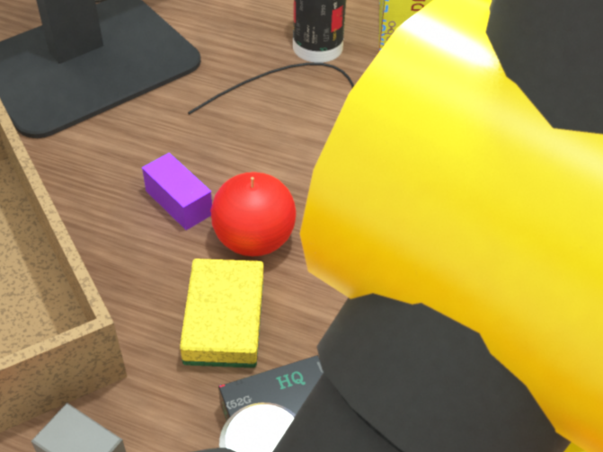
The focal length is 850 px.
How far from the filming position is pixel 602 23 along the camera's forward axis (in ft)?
0.658

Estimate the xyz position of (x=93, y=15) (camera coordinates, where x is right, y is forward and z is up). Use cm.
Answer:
(-22.5, 92.0, 22.8)

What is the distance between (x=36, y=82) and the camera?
90.9cm

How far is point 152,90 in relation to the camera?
3.006 ft

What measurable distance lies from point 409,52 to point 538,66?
0.113 ft

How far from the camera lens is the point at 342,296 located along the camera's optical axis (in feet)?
2.427

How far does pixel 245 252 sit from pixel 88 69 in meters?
0.325

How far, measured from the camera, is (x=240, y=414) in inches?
20.12

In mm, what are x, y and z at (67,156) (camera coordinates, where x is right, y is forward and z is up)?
(-235, 848, 69)

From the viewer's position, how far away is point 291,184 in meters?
0.829

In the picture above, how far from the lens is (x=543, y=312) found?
205mm

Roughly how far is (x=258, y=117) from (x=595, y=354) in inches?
28.22

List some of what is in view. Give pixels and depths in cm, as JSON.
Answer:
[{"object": "block", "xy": [81, 451], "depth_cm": 59.5}, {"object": "sponge", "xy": [223, 314], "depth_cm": 69.3}]

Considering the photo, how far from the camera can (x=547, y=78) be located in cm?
21.0
